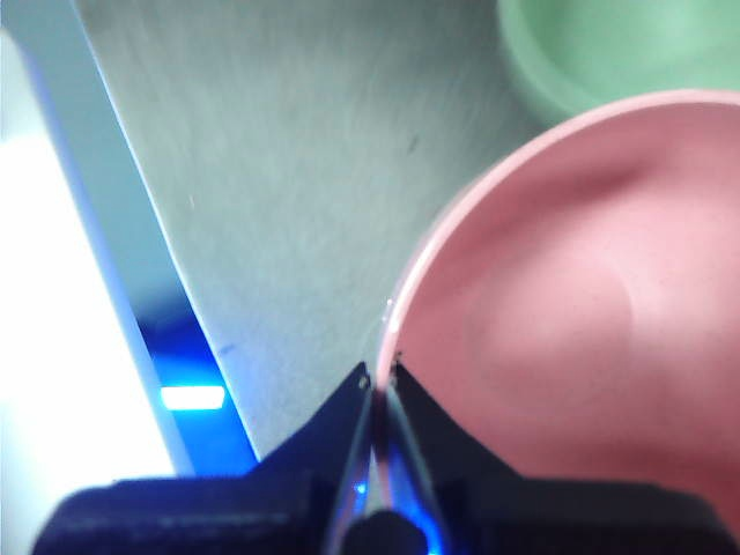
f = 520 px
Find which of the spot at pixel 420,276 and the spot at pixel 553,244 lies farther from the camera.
the spot at pixel 553,244
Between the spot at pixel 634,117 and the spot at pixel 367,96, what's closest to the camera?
the spot at pixel 634,117
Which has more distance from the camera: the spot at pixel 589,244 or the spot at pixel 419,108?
the spot at pixel 419,108
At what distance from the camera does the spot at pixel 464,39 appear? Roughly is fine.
29 centimeters
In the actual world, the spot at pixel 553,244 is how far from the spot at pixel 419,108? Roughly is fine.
14 centimeters
